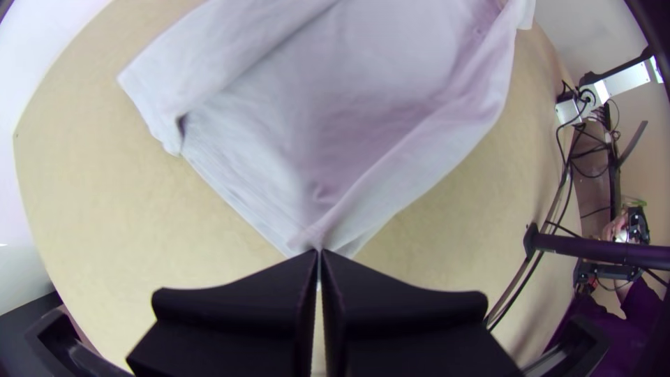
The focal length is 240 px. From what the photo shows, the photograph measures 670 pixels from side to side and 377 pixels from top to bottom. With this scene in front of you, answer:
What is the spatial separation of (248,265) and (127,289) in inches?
6.04

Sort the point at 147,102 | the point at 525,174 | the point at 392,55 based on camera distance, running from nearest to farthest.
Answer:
the point at 147,102 → the point at 392,55 → the point at 525,174

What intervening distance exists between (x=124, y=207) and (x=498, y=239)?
0.45m

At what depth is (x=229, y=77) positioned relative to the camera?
0.677 feet

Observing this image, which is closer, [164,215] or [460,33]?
[164,215]

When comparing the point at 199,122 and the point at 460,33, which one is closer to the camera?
the point at 199,122

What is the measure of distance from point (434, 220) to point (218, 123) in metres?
0.24

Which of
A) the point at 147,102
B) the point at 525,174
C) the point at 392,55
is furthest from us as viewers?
the point at 525,174

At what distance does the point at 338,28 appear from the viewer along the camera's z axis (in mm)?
223

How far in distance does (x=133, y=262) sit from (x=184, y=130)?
5.89 inches

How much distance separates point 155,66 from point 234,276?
0.24 metres

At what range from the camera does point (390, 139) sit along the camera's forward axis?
233 millimetres

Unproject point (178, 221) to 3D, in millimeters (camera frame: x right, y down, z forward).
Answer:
(-134, 29, 200)

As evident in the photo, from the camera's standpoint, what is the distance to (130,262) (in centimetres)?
18.8

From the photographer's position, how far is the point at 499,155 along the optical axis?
0.861ft

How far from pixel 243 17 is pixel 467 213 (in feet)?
1.11

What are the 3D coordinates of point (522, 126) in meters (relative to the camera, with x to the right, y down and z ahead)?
(0.328, -0.105, 0.277)

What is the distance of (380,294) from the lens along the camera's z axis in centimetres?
5.0

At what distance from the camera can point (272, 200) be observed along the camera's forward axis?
8.45 inches

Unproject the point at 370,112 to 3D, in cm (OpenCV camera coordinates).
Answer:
(5.1, -8.0, 23.1)

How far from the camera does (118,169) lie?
0.19m

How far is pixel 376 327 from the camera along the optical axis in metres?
0.04

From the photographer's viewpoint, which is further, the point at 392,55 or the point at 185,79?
the point at 392,55
